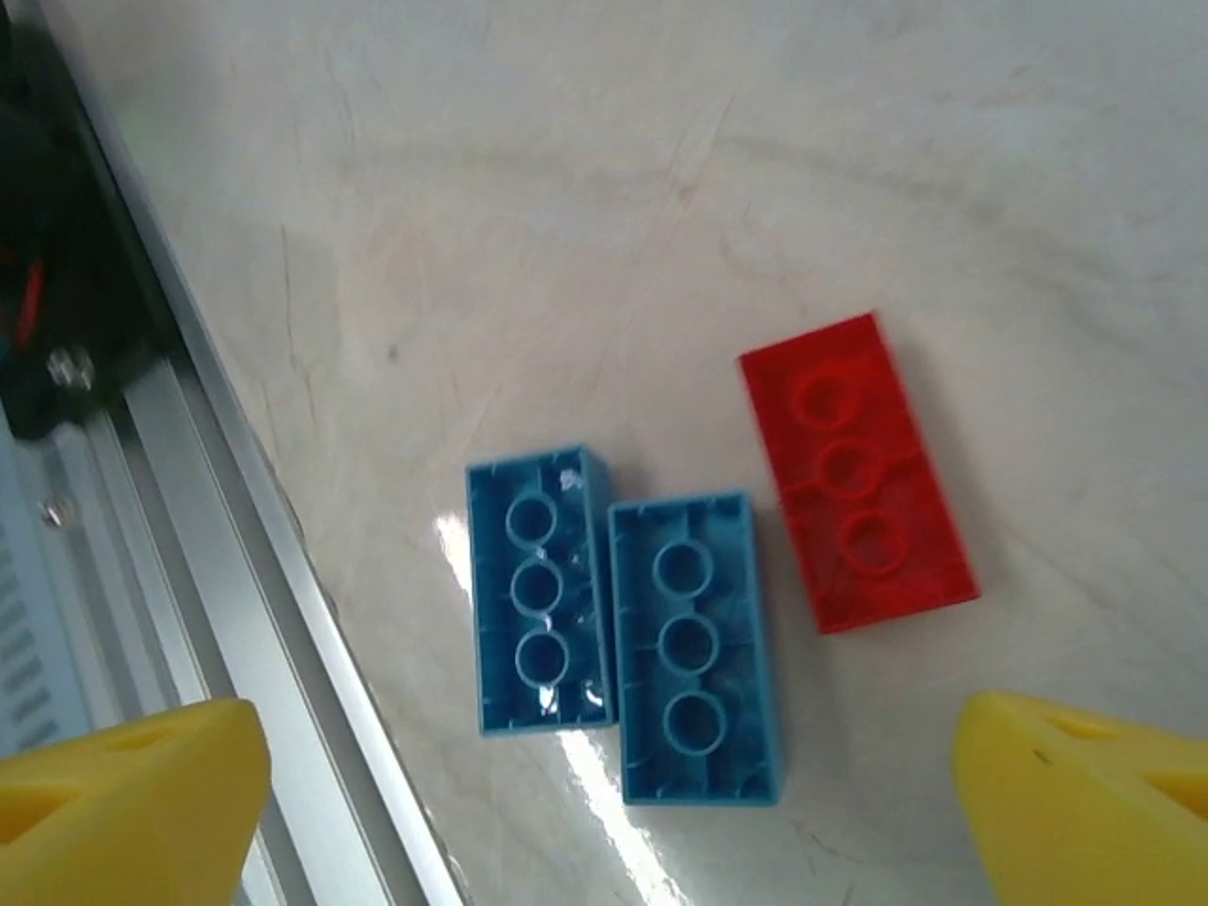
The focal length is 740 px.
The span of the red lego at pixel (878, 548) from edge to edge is 3 cm.
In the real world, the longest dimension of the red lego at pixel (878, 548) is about 6 cm.
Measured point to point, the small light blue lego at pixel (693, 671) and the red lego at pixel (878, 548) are 5 cm apart.
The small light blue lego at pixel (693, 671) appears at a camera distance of 16 cm.
